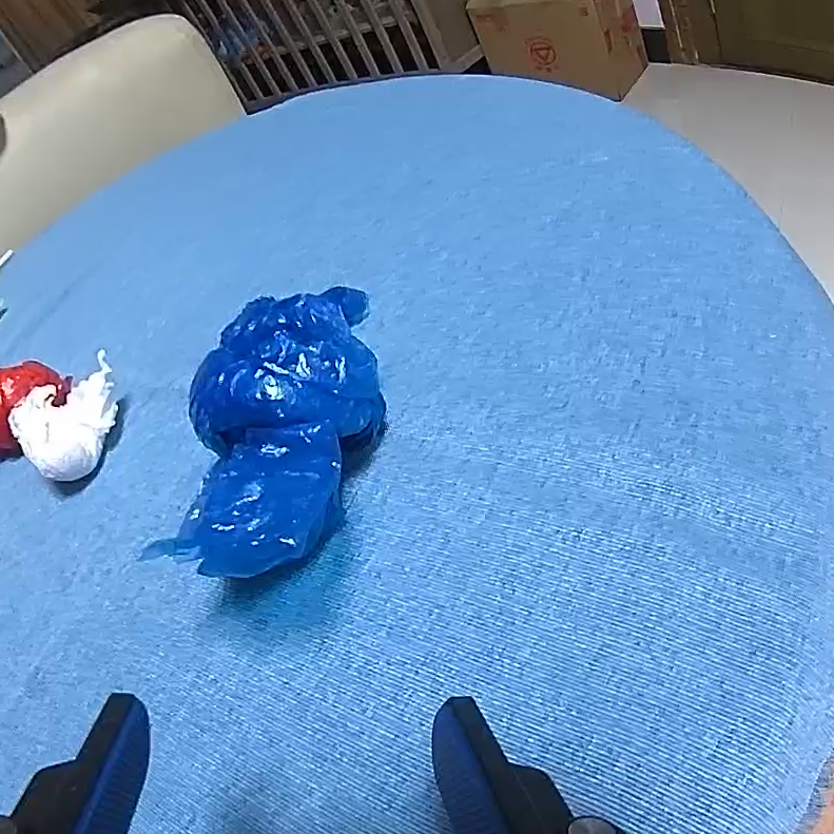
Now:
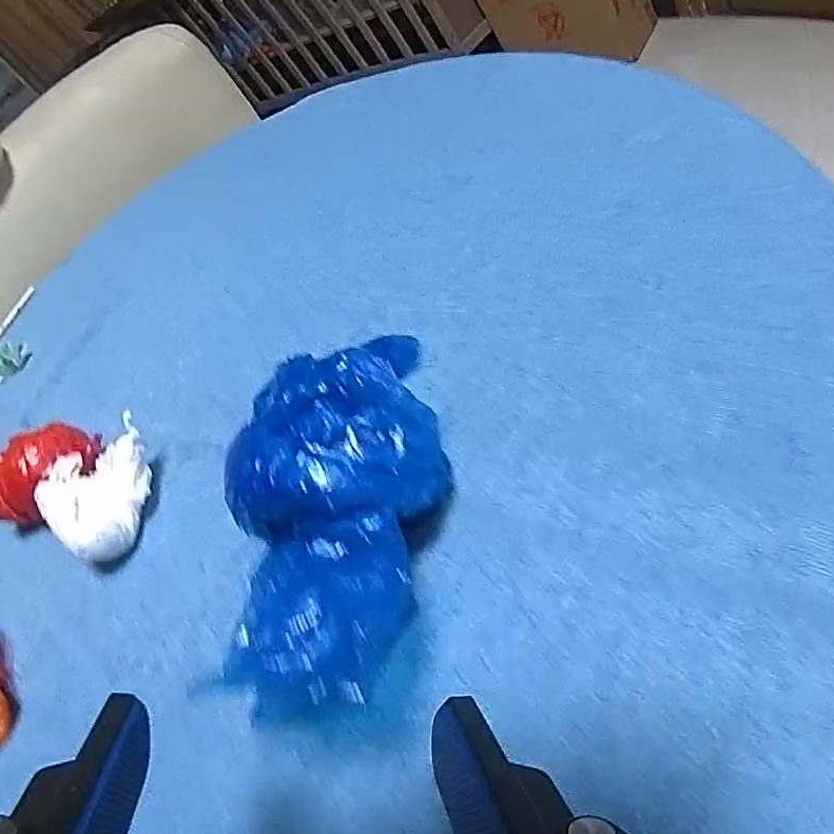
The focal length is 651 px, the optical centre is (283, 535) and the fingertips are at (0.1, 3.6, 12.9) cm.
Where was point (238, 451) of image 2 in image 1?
[204, 370]
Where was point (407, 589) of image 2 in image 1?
[339, 498]
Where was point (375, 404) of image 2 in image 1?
[326, 339]
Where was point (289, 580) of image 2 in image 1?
[238, 472]
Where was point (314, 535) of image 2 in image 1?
[263, 440]
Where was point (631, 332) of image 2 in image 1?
[553, 313]
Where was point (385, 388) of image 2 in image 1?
[335, 327]
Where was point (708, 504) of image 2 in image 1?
[606, 447]
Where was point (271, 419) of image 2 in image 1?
[236, 343]
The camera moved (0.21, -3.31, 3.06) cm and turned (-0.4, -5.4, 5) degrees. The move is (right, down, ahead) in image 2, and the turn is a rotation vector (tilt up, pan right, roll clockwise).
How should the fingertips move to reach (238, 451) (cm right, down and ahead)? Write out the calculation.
Same point in image 1: (204, 370)
Lens distortion: small
With the camera's turn undone = (204, 370) rotated by (0.4, 5.4, -5) degrees = (251, 371)
Parallax in y = 371 − 451 = -80 px
Pixels from centre = 371 − 535 = -164 px
Depth = (focal length × move down − pixels from centre × move ahead) / parallax = (651 × (-3.31) − (-164) × 3.06) / (-80) = (-2154.81 − (-501.84)) / (-80) = -1652.97 / (-80) = 20.7 cm
Right of the camera = (x − centre x) × depth / focal length = (238 − 283) × 20.7 / 651 = -1.4 cm
Down from the camera = (y − centre y) × depth / focal length = (451 − 535) × 20.7 / 651 = -2.7 cm
From the fingertips = (right, down, depth) − fingertips = (-1.4, -2.7, 20.7) − (0.1, 3.6, 12.9) = (-1.5, -6.3, 7.8) cm
Would the fingertips close on that exact spot? no
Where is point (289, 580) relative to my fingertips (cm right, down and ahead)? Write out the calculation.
Same point in image 1: (238, 472)
Lens distortion: small
With the camera's turn undone = (238, 472) rotated by (0.4, 5.4, -5) degrees = (294, 469)
Parallax in y = 469 − 580 = -111 px
Pixels from centre = 469 − 535 = -66 px
Depth = (focal length × move down − pixels from centre × move ahead) / parallax = (651 × (-3.31) − (-66) × 3.06) / (-111) = (-2154.81 − (-201.96)) / (-111) = -1952.85 / (-111) = 17.6 cm
Right of the camera = (x − centre x) × depth / focal length = (289 − 283) × 17.6 / 651 = 0.2 cm
Down from the camera = (y − centre y) × depth / focal length = (580 − 535) × 17.6 / 651 = 1.2 cm
From the fingertips = (right, down, depth) − fingertips = (0.2, 1.2, 17.6) − (0.1, 3.6, 12.9) = (0.1, -2.4, 4.7) cm
Would the fingertips close on that exact spot? no
